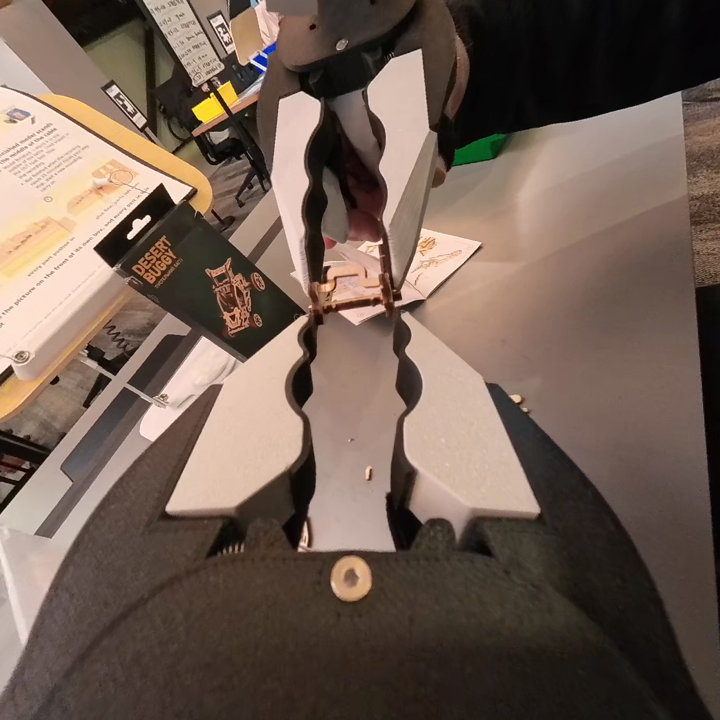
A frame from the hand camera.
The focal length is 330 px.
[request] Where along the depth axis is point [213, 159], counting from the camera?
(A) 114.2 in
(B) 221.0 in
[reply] (A) 114.2 in
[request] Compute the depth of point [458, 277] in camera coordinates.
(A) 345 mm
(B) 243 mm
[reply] (A) 345 mm
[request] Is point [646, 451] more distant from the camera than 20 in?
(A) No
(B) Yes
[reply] (A) No
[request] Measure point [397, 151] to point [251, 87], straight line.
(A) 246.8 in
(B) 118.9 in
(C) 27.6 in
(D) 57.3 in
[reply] (B) 118.9 in
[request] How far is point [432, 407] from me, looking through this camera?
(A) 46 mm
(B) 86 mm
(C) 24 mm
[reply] (B) 86 mm
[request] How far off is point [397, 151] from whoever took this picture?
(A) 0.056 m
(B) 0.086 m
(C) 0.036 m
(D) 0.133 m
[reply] (D) 0.133 m
